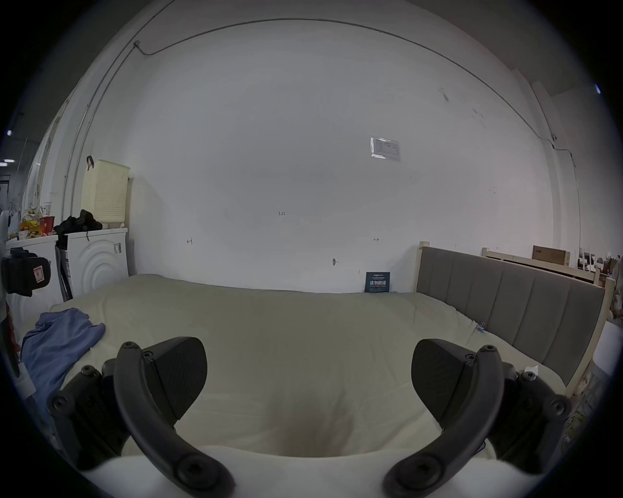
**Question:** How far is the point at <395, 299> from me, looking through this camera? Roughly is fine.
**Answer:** About 95 cm.

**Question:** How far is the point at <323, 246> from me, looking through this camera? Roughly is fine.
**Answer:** About 113 cm.

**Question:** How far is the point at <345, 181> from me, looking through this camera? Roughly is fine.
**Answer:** About 110 cm.

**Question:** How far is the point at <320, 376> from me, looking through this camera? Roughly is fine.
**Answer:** About 40 cm.

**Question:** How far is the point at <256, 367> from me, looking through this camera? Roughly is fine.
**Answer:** About 42 cm.

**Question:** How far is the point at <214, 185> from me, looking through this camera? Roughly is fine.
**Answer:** About 106 cm.

